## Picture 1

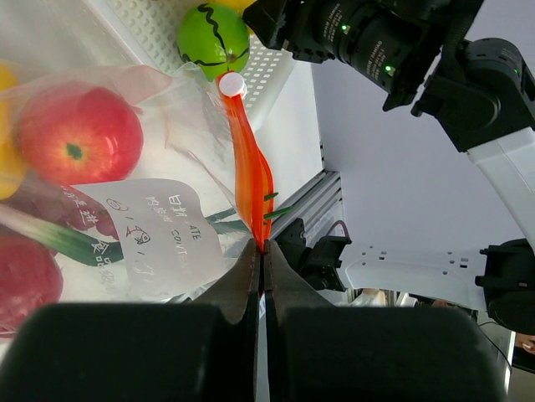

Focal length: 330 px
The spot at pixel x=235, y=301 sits 7.8 centimetres from the camera.
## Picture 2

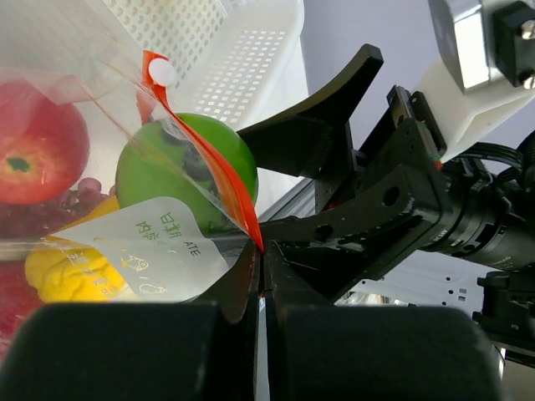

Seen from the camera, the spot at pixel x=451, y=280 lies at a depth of 45.8 centimetres.
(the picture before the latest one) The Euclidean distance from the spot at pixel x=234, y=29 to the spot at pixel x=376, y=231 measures 65.1 centimetres.
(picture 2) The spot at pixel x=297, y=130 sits 21.8 centimetres from the camera.
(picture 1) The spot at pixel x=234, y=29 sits 34.8 centimetres from the camera.
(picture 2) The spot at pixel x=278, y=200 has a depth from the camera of 62.7 centimetres.
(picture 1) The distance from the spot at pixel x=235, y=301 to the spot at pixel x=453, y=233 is 78.4 centimetres.
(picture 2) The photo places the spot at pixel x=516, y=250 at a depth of 17.8 centimetres.
